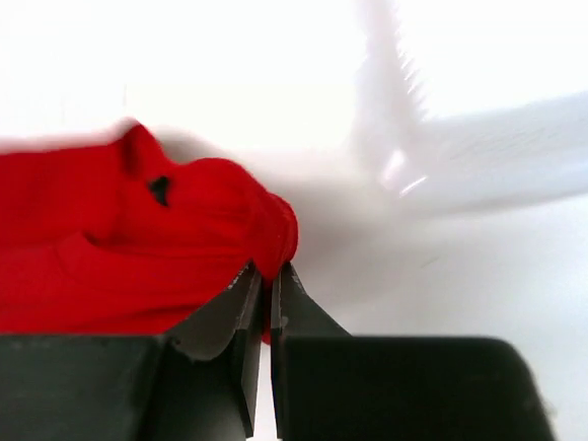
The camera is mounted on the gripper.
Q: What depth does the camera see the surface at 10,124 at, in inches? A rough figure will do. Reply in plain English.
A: The estimated depth of the surface at 10,124 from the camera is 12 inches.
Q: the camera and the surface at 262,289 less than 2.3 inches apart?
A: no
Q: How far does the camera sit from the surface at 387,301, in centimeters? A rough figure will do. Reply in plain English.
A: The surface at 387,301 has a depth from the camera of 30 centimeters.
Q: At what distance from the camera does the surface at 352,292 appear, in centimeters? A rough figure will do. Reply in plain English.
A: Along the camera's viewing axis, the surface at 352,292 is 30 centimeters out.
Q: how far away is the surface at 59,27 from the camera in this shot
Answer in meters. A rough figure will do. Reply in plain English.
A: The estimated depth of the surface at 59,27 from the camera is 0.29 meters.
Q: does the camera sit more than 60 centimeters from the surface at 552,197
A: no
